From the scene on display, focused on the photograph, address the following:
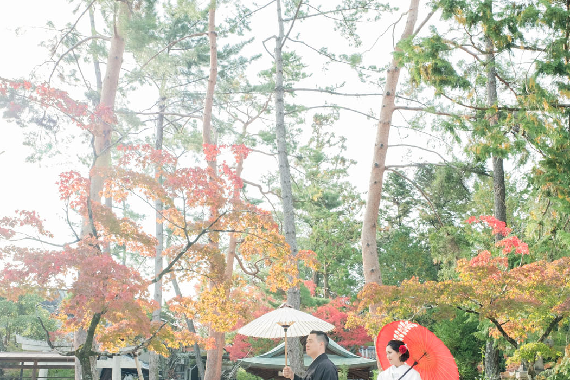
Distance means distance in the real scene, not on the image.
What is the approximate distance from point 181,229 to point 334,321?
10519mm

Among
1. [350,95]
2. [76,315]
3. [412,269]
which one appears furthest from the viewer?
[412,269]

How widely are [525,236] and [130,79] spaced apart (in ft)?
44.4

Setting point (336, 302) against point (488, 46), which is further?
point (336, 302)

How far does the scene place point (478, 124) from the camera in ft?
33.9

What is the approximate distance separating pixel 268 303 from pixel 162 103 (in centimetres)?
846

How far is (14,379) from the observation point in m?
22.0

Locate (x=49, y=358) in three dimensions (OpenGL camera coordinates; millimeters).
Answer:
(-5700, -4087, -14071)

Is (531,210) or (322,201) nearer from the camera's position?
(531,210)

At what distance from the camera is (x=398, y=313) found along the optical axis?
8.89 metres

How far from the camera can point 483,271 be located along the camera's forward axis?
316 inches

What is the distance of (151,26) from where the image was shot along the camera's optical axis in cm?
1361

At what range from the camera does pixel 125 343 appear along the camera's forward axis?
10.3 m

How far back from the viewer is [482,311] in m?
7.95

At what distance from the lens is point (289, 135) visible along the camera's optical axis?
24.8 meters

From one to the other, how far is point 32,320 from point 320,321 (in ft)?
51.1

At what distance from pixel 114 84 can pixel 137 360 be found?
20.9ft

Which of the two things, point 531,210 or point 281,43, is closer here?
point 531,210

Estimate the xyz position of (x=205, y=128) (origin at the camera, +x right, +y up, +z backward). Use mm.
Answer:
(-2115, 1648, -15691)

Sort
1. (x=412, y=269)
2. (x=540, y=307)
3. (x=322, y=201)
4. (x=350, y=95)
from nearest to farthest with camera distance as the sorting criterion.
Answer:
1. (x=540, y=307)
2. (x=350, y=95)
3. (x=322, y=201)
4. (x=412, y=269)

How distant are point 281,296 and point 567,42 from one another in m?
14.5

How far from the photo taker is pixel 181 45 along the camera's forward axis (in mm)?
19451

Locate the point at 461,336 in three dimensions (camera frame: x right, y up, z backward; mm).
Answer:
(5616, -4670, -17979)
